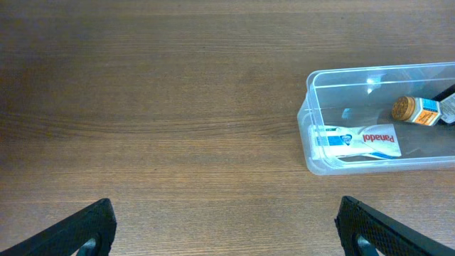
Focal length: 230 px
What's the depth of the container located at [352, 94] in this frame (millimeters)? Just the number.

361

In this picture, the container located at [352, 94] is left of the gripper or right?

right

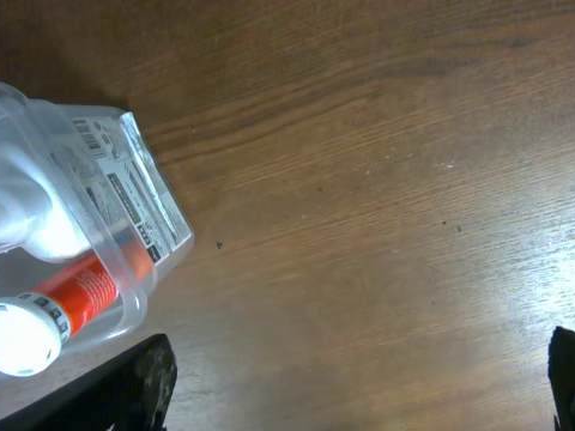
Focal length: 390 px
What's the depth of the container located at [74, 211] in this frame (millimeters)? Just the number.

181

In this picture, the container is left of the gripper or right?

left

